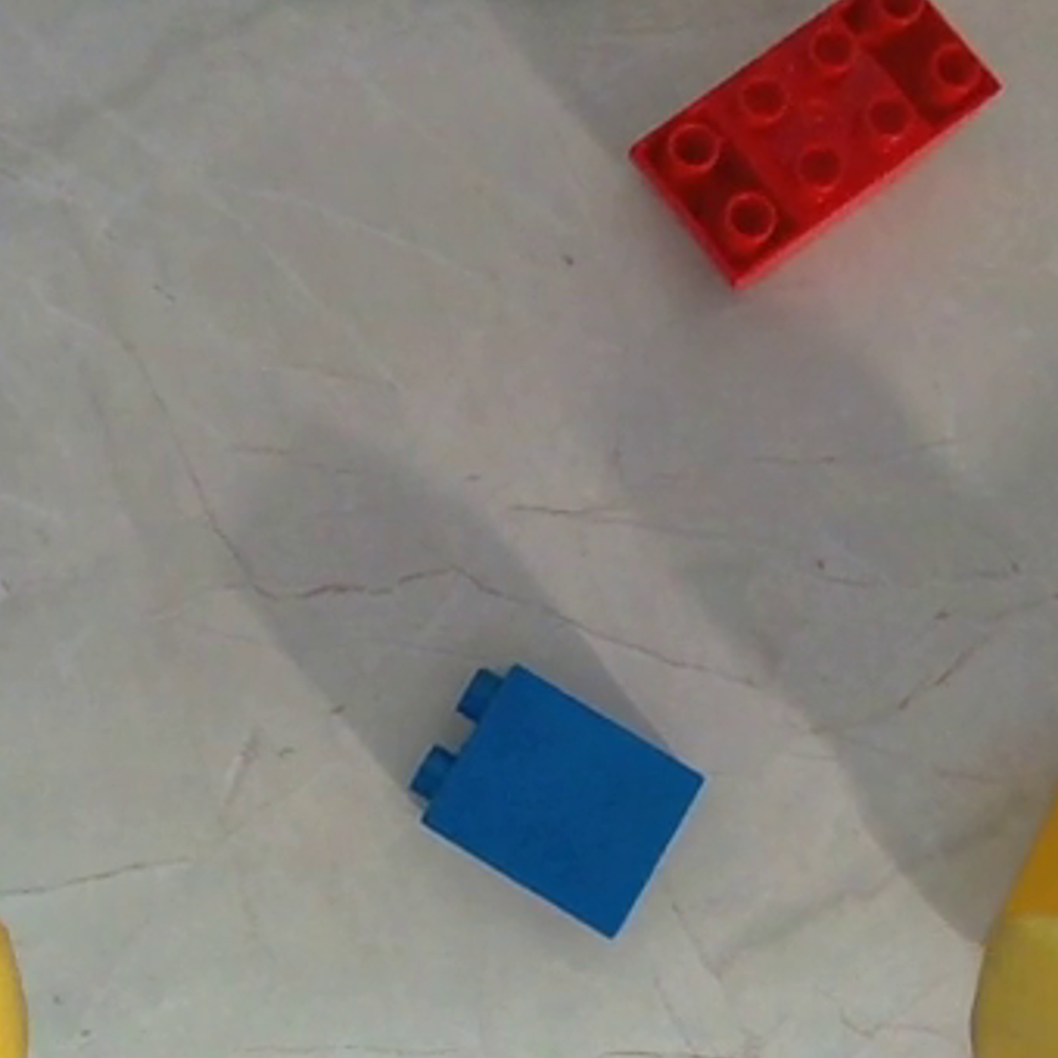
The distance between the camera and the red lego at (788, 144) comes out to 0.220m.
In reality, the red lego at (788, 144) is 0.031m wide.
Edge to edge, the blue lego at (558, 798) spans 0.038m.
